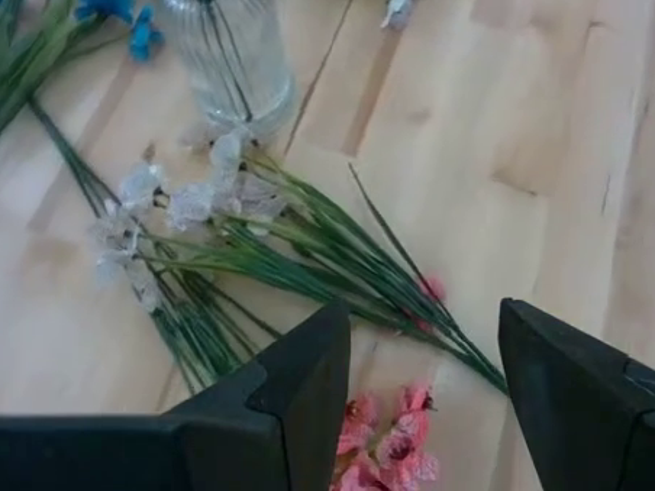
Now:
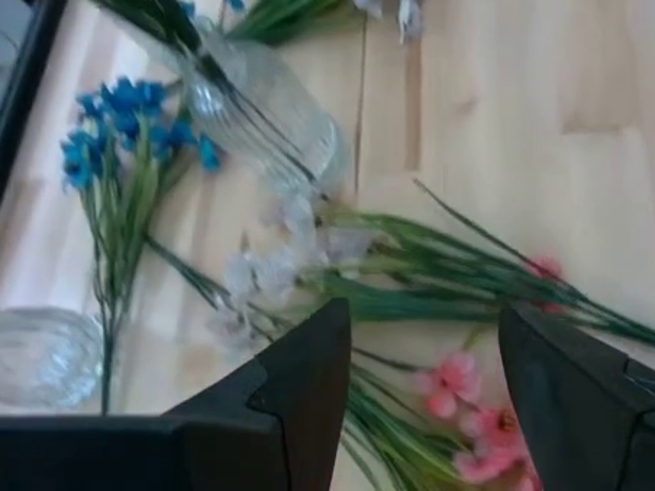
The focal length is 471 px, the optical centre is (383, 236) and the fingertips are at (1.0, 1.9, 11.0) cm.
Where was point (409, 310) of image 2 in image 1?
[300, 284]
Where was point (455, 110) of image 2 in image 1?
[407, 116]
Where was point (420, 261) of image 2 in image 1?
[327, 242]
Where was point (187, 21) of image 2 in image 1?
out of view
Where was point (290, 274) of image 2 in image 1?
[204, 213]
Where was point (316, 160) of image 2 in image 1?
[261, 102]
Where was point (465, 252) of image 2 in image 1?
[371, 250]
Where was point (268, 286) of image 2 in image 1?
[176, 214]
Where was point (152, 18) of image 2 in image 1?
out of view
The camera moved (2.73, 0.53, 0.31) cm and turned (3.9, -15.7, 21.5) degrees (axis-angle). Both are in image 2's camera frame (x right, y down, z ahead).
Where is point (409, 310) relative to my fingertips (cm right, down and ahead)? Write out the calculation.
In image 1: (300, 284)
Lens distortion: small
Without the rotation = (300, 284) rotated by (-3.9, 15.7, -21.5) degrees = (456, 319)
Disparity in x = 456 - 409 = 47 px
Pixels from centre = 456 - 383 = 73 px
Depth = (focal length * move right - pixels from centre * move ahead) / disparity = (471 * 2.73 - 73 * 0.31) / 47 = (1285.83 - 22.63) / 47 = 1263.2 / 47 = 26.9 cm
Right of the camera = (x - centre x) * depth / focal length = (409 - 383) * 26.9 / 471 = 1.5 cm
Down from the camera = (y - centre y) * depth / focal length = (310 - 236) * 26.9 / 471 = 4.2 cm
From the fingertips = (right, down, depth) - fingertips = (1.5, 4.2, 26.9) - (1.0, 1.9, 11.0) = (0.5, 2.3, 15.9) cm
Between the fingers? no
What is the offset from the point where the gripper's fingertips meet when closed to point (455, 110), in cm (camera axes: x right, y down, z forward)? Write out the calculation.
In image 1: (407, 116)
Lens distortion: small
Without the rotation = (407, 116) rotated by (-3.9, 15.7, -21.5) degrees = (495, 120)
Disparity in x = 495 - 455 = 40 px
Pixels from centre = 495 - 383 = 112 px
Depth = (focal length * move right - pixels from centre * move ahead) / disparity = (471 * 2.73 - 112 * 0.31) / 40 = (1285.83 - 34.72) / 40 = 1251.11 / 40 = 31.3 cm
Right of the camera = (x - centre x) * depth / focal length = (455 - 383) * 31.3 / 471 = 4.8 cm
Down from the camera = (y - centre y) * depth / focal length = (110 - 236) * 31.3 / 471 = -8.4 cm
From the fingertips = (right, down, depth) - fingertips = (4.8, -8.4, 31.3) - (1.0, 1.9, 11.0) = (3.8, -10.3, 20.3) cm
Between the fingers? no
